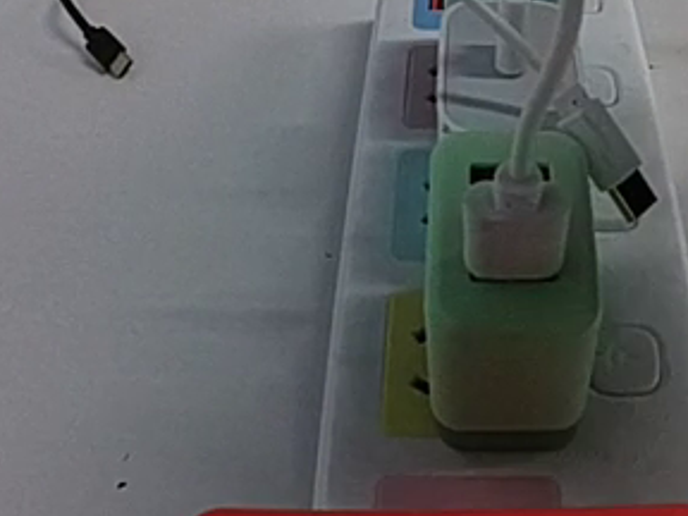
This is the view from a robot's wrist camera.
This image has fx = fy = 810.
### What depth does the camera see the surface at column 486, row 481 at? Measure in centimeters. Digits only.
14.0

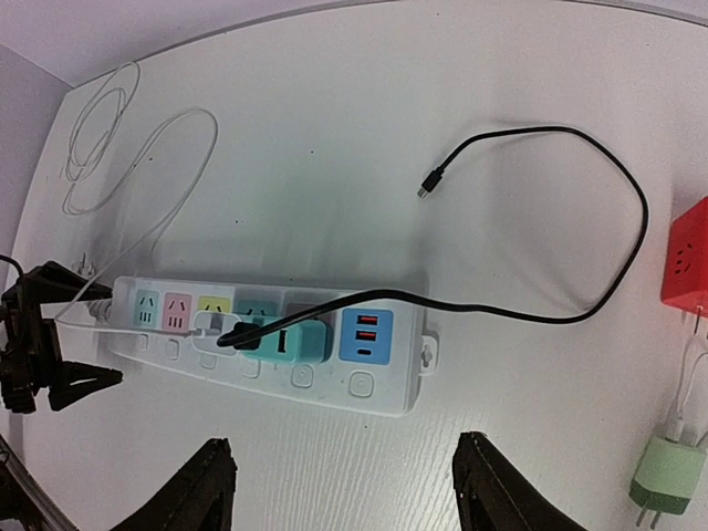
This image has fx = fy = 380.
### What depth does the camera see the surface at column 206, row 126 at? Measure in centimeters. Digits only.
37.5

